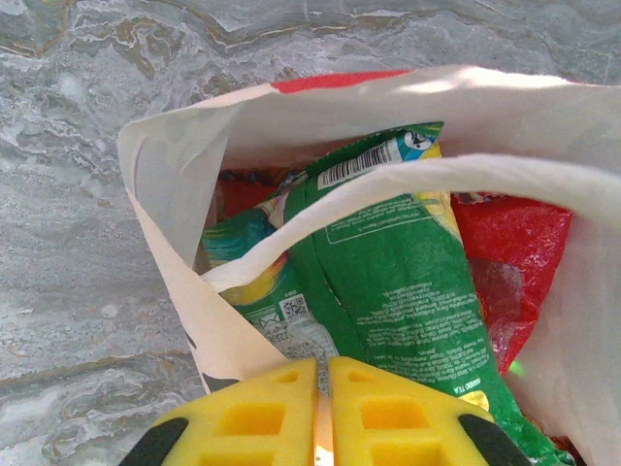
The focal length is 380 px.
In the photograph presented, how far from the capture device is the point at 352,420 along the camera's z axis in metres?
0.062

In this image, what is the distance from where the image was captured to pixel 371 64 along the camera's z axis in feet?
1.241

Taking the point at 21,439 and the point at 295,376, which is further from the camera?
the point at 21,439

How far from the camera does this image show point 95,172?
289 mm

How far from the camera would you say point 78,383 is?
281 millimetres

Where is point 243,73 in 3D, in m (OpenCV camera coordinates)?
(-0.063, -0.140, 0.332)

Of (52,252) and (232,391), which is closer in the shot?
(232,391)

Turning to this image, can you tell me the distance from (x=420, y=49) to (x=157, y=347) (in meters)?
0.383

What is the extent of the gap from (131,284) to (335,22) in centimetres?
30.1

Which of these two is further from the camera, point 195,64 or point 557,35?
point 557,35

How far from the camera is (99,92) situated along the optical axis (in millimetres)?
292

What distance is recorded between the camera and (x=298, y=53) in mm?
351

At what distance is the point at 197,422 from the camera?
0.062 metres

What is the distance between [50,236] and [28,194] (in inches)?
1.32

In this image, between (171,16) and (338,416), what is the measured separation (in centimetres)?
34.9

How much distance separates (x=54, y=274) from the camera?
0.278m

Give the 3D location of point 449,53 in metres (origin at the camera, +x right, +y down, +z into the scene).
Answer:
(0.147, -0.197, 0.414)

